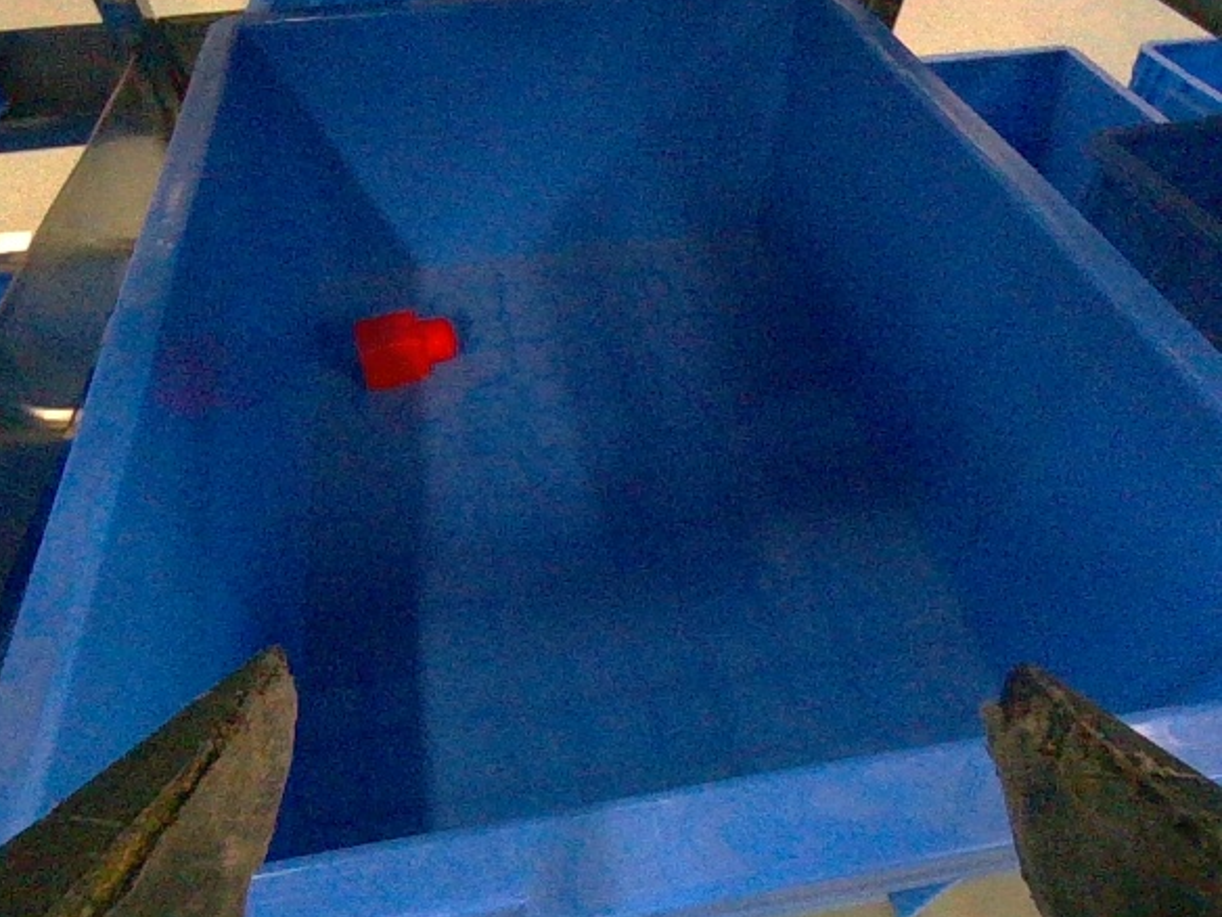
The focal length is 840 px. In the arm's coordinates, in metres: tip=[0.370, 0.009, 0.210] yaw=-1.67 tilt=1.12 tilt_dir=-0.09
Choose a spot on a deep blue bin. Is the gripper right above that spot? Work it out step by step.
Deep blue bin: at (718, 851)
Going straight down, the gripper lands at: (622, 825)
Offset right in the picture ≈ 0.019 m
Offset up in the picture ≈ -0.005 m
Picture right, in the arm's axes = (cos(yaw), sin(yaw)) = (cos(-1.67), sin(-1.67)) = (-0.099, -0.995)
Picture up, in the arm's axes = (-sin(yaw), cos(yaw)) = (0.995, -0.099)
Move = offset right * picture right + offset up * picture up = 0.019 * (-0.099, -0.995) + (-0.005) * (0.995, -0.099) = (-0.007, -0.018) m
Target = tip + move = (0.370, 0.009) + (-0.007, -0.018) = (0.363, -0.009) m
Distance to move = sqrt((-0.007)^2 + (-0.018)^2) = 0.019 m
Lined up (within 0.02 m)? 0.019 < 0.02, so yes
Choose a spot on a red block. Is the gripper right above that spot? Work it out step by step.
Red block: at (402, 350)
Going straight down, the gripper lands at: (622, 825)
Offset right in the picture ≈ -0.118 m
Offset up in the picture ≈ 0.309 m
Picture right, in the arm's axes = (cos(yaw), sin(yaw)) = (cos(-1.67), sin(-1.67)) = (-0.099, -0.995)
Picture up, in the arm's axes = (-sin(yaw), cos(yaw)) = (0.995, -0.099)
Move = offset right * picture right + offset up * picture up = -0.118 * (-0.099, -0.995) + 0.309 * (0.995, -0.099) = (0.319, 0.087) m
Target = tip + move = (0.370, 0.009) + (0.319, 0.087) = (0.689, 0.096) m
Distance to move = sqrt(0.319^2 + 0.087^2) = 0.331 m
Lined up (within 0.02 m)? 0.331 >= 0.02, so no
